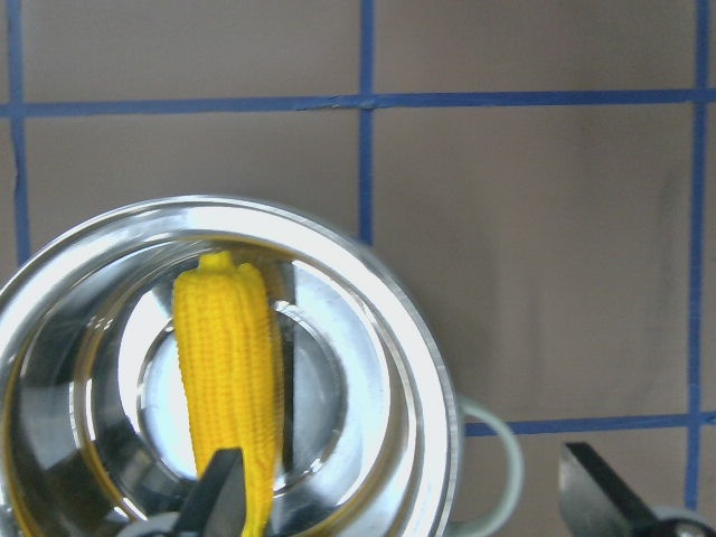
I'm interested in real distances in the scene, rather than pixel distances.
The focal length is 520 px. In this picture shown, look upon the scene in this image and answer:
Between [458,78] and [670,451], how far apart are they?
0.319 meters

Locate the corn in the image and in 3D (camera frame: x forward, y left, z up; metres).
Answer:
(229, 382), at (0.297, 0.074, -0.064)

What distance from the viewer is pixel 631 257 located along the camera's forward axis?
1.238ft

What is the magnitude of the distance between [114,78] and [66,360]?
7.60 inches

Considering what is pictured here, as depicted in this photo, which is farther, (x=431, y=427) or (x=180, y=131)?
(x=180, y=131)

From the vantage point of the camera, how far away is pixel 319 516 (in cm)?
33.3

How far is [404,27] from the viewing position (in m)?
0.359

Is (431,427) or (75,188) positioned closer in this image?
(431,427)

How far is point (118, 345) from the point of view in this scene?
328 mm

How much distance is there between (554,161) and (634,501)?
11.72 inches

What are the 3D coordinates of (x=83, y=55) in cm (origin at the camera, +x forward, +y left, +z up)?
(35.4, 18.9, 14.7)

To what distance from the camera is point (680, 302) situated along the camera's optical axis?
1.251ft

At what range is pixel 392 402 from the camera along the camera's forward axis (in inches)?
13.29

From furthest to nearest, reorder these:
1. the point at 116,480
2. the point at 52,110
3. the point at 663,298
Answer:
the point at 663,298 > the point at 52,110 > the point at 116,480

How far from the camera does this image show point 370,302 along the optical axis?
0.252 metres

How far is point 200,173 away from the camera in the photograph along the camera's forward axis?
1.190 ft

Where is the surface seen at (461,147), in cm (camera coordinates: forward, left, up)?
(36.7, -7.2, 8.7)

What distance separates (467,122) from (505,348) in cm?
16.5
